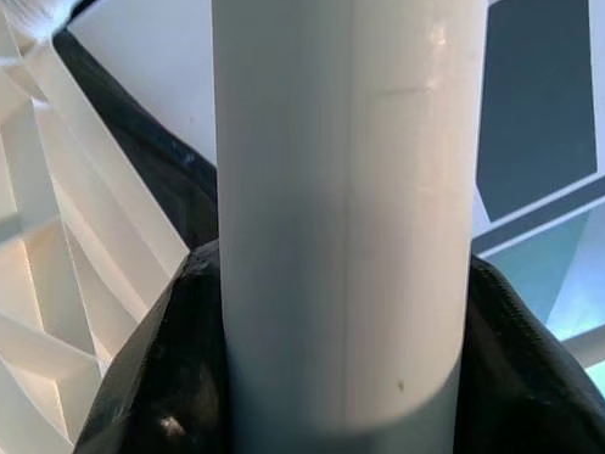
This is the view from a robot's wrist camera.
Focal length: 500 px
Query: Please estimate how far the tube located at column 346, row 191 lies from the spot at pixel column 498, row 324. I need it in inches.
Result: 1.1 in
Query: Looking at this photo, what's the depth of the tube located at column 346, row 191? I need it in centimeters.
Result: 5.6 cm
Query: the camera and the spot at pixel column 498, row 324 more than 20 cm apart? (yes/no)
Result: no
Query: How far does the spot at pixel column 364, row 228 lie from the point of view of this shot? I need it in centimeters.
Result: 5.6 cm
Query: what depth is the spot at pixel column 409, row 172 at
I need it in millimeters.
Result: 57 mm
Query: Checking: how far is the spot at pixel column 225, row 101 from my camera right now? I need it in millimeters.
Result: 61 mm
